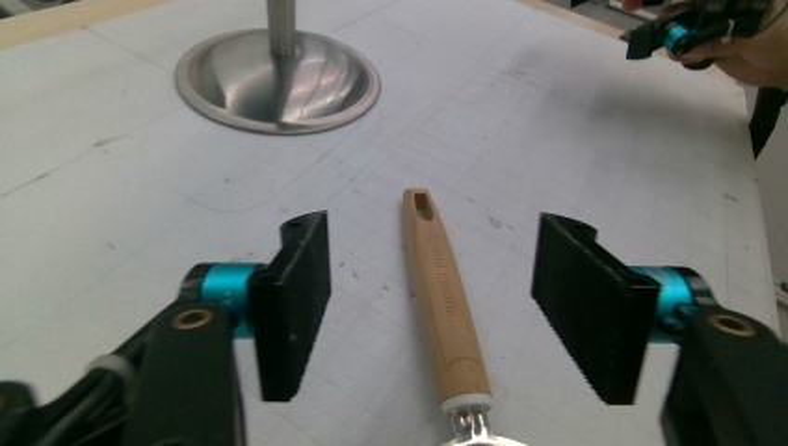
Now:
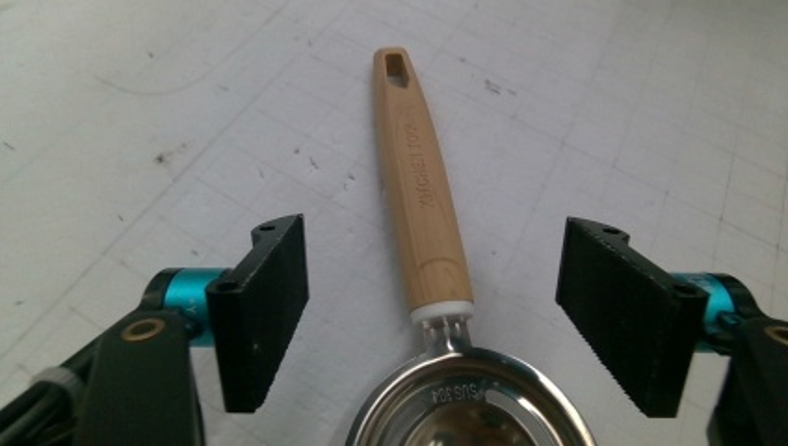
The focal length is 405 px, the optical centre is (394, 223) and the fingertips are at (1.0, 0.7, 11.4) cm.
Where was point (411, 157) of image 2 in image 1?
[438, 275]
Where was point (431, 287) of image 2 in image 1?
[459, 381]
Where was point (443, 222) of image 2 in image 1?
[465, 328]
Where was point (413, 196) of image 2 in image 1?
[441, 306]
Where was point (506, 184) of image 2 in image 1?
[509, 301]
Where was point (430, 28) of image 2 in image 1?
[444, 174]
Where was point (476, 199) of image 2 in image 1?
[487, 312]
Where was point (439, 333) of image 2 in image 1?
[466, 422]
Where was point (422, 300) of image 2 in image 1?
[452, 391]
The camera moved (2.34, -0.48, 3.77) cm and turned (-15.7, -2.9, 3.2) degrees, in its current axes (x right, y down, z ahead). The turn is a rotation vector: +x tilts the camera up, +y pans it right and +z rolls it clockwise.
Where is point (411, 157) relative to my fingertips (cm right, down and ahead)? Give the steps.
In image 1: (438, 275)
Lens distortion: small
Without the rotation = (438, 275) rotated by (15.7, 2.9, -3.2) degrees = (459, 160)
Disparity in x = 459 − 411 = 48 px
Pixels from centre = 459 − 394 = 65 px
Depth = (focal length × move right − pixels from centre × move ahead) / disparity = (405 × 2.34 − 65 × 3.77) / 48 = (947.7 − 245.05) / 48 = 702.65 / 48 = 14.6 cm
Right of the camera = (x − centre x) × depth / focal length = (411 − 394) × 14.6 / 405 = 0.6 cm
Down from the camera = (y − centre y) × depth / focal length = (157 − 223) × 14.6 / 405 = -2.4 cm
From the fingertips = (right, down, depth) − fingertips = (0.6, -2.4, 14.6) − (1.0, 0.7, 11.4) = (-0.4, -3.1, 3.2) cm
Between the fingers? no
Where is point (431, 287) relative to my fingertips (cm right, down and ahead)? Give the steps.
In image 1: (459, 381)
Lens distortion: small
Without the rotation = (459, 381) rotated by (15.7, 2.9, -3.2) degrees = (481, 260)
Disparity in x = 481 − 431 = 50 px
Pixels from centre = 481 − 394 = 87 px
Depth = (focal length × move right − pixels from centre × move ahead) / disparity = (405 × 2.34 − 87 × 3.77) / 50 = (947.7 − 327.99) / 50 = 619.71 / 50 = 12.4 cm
Right of the camera = (x − centre x) × depth / focal length = (431 − 394) × 12.4 / 405 = 1.1 cm
Down from the camera = (y − centre y) × depth / focal length = (287 − 223) × 12.4 / 405 = 2.0 cm
From the fingertips = (right, down, depth) − fingertips = (1.1, 2.0, 12.4) − (1.0, 0.7, 11.4) = (0.1, 1.3, 1.0) cm
Between the fingers? maybe
